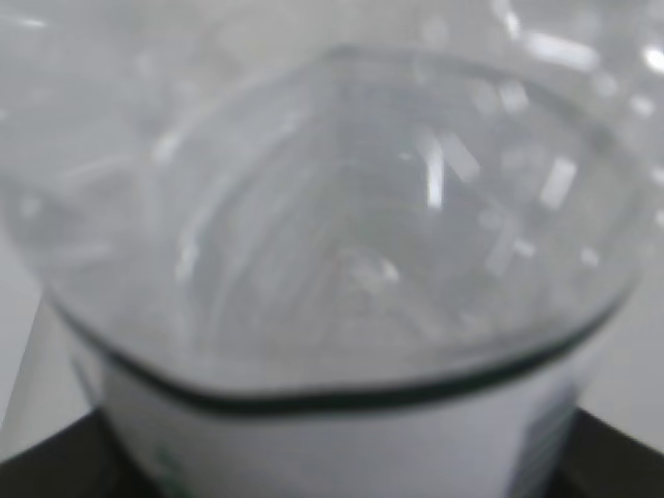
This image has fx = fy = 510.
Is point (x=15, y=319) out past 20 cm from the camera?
Yep.
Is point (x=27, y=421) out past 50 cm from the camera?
Nope.
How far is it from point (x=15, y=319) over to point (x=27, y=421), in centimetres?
Roughly 7.3 cm.
